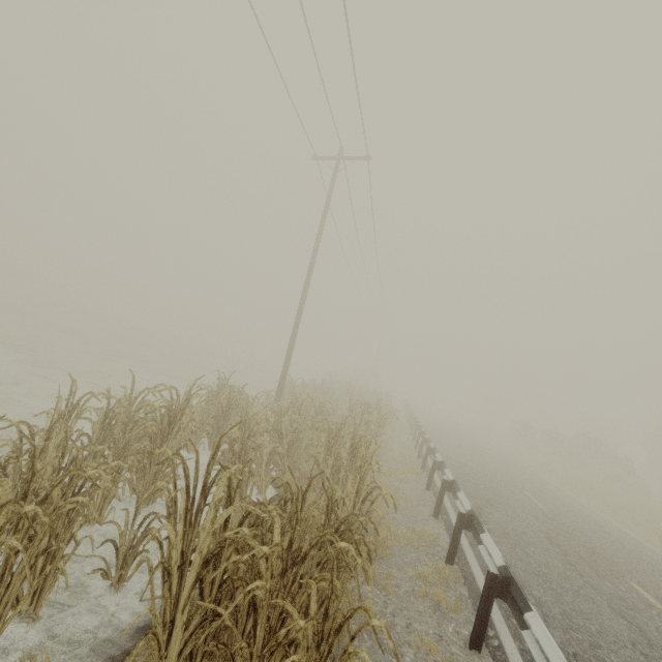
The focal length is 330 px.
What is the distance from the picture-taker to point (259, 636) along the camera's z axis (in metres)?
2.27

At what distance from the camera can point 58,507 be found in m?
2.89

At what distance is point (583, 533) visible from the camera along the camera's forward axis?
9578mm

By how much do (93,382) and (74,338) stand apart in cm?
1067

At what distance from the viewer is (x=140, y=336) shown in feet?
105

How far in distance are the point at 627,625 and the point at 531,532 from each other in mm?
3084

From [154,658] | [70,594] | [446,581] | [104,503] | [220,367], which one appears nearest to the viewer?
[154,658]

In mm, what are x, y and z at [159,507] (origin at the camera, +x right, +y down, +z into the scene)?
(-2950, 3039, 5703)

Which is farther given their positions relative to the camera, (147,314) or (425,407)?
(147,314)

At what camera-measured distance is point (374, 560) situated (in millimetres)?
5309

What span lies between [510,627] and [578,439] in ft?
101

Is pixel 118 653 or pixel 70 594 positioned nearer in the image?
pixel 118 653

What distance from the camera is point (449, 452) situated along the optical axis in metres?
16.6

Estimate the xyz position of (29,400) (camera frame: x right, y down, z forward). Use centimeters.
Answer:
(-779, 180, 855)

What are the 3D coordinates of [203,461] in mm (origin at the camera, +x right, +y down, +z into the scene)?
(-3118, 3193, 8078)

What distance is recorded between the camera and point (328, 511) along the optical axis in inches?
126

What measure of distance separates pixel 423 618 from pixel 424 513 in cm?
381

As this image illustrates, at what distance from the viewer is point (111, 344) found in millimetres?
21672

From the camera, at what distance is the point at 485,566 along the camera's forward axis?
232 inches

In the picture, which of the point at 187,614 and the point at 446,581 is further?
the point at 446,581

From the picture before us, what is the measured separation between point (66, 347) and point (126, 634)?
18.0 meters

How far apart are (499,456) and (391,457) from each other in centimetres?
1205

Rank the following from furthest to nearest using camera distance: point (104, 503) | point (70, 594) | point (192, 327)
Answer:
point (192, 327), point (104, 503), point (70, 594)
